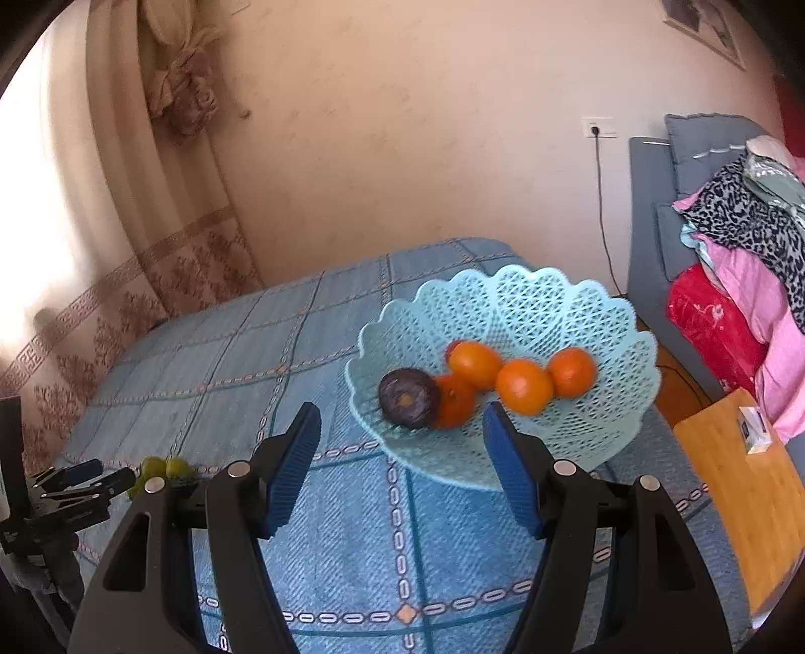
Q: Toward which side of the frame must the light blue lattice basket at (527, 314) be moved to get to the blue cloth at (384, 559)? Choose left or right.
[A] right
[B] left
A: B
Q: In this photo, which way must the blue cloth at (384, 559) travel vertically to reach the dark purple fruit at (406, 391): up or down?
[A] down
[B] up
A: B
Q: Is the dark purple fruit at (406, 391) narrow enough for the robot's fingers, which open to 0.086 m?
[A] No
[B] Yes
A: B
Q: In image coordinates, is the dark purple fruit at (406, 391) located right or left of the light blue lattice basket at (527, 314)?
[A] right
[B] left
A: B
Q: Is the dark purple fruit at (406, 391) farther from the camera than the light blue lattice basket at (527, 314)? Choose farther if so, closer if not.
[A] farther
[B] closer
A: B
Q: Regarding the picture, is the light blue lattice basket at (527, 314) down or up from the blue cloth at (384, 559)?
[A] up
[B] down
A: A
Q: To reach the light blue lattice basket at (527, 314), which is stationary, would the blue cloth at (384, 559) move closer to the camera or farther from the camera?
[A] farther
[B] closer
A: A
